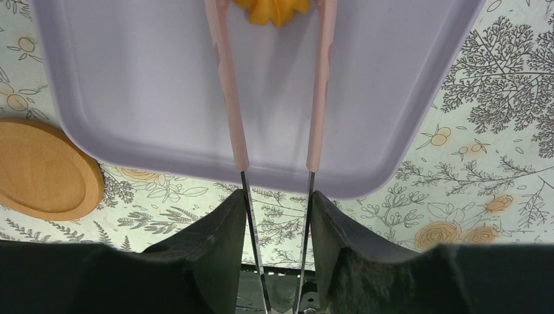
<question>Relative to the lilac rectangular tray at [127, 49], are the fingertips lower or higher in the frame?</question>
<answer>lower</answer>
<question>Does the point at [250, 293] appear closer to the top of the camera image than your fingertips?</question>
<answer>no</answer>
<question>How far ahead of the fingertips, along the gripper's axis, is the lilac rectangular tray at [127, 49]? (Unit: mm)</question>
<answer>71 mm</answer>
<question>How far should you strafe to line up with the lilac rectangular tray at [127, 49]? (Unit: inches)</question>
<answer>left: 3.4 in</answer>
